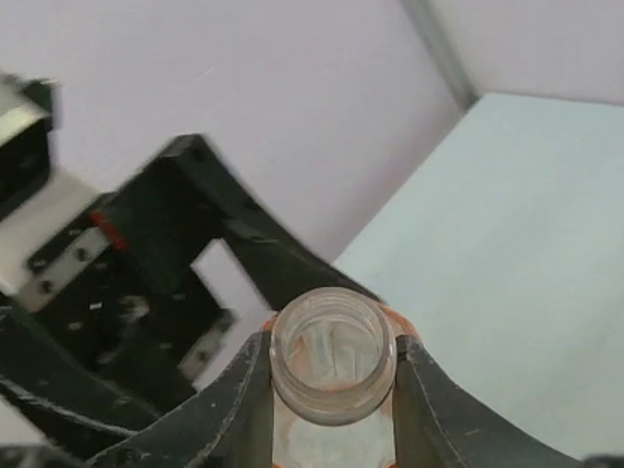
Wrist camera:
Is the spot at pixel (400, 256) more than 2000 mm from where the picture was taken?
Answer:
No.
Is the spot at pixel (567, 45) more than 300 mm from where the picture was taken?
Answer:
Yes.
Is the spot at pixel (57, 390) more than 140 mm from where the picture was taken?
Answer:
Yes.
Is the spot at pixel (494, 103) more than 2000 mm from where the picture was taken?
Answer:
No.
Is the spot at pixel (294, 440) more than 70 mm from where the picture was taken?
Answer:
Yes.
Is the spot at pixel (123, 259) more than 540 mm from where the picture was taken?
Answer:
No.
